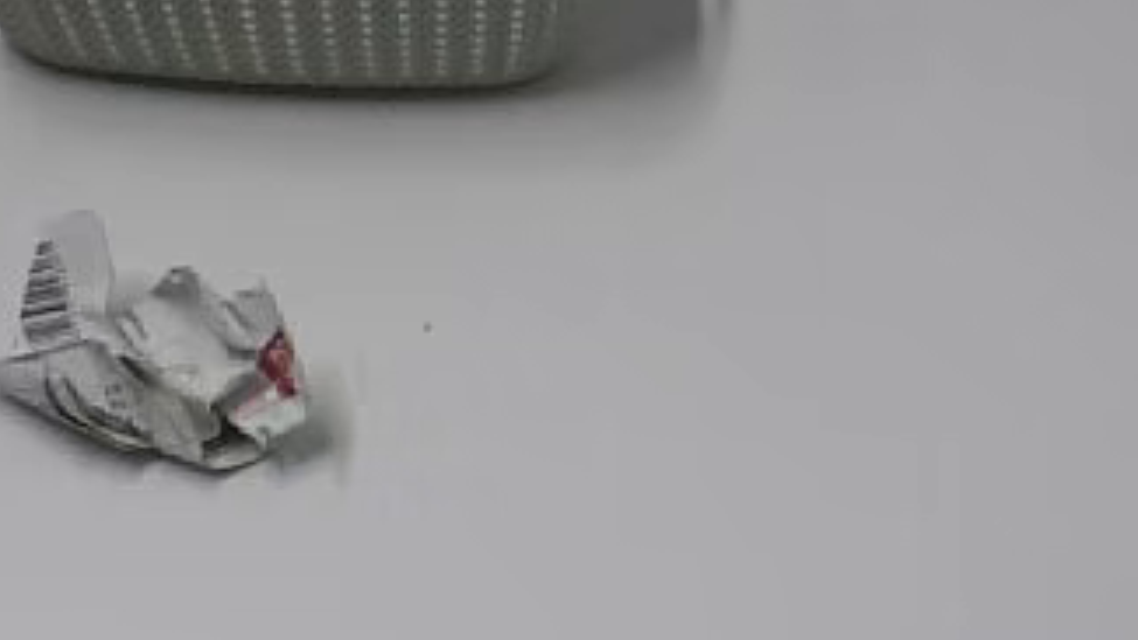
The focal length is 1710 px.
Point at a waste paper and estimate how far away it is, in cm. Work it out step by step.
Pixel: (141, 358)
Endpoints: (118, 448), (192, 270)
Span in the image = √((192 − 118)² + (448 − 270)²) = 193 px
Physical span ≈ 4.7 cm
Distance = focal length × physical span ÷ span in the image = 1710 × 4.7 ÷ 193 = 41.6 cm
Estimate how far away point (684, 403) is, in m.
0.440
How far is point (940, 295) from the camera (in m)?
0.470
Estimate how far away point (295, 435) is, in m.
0.428
